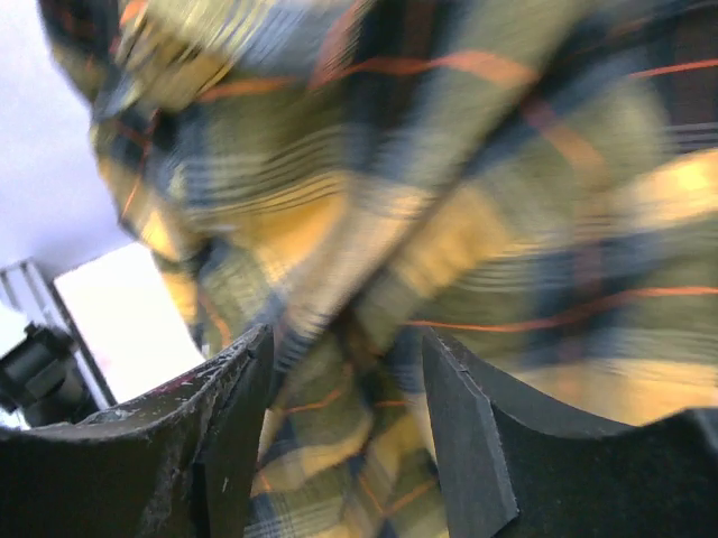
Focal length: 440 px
Q1. Relative to the camera, is the spot at pixel (460, 445) farther off than the spot at pixel (88, 259)?
A1. no

Q2. I need to know which is nearer the camera, the spot at pixel (263, 393) or the spot at pixel (448, 390).
A2. In the comparison between the spot at pixel (263, 393) and the spot at pixel (448, 390), the closer to the camera is the spot at pixel (448, 390).

Q3. So how far is the spot at pixel (263, 393) from the spot at pixel (245, 456)? No need to be exact.
A3. The straight-line distance between the spot at pixel (263, 393) and the spot at pixel (245, 456) is 26 millimeters.

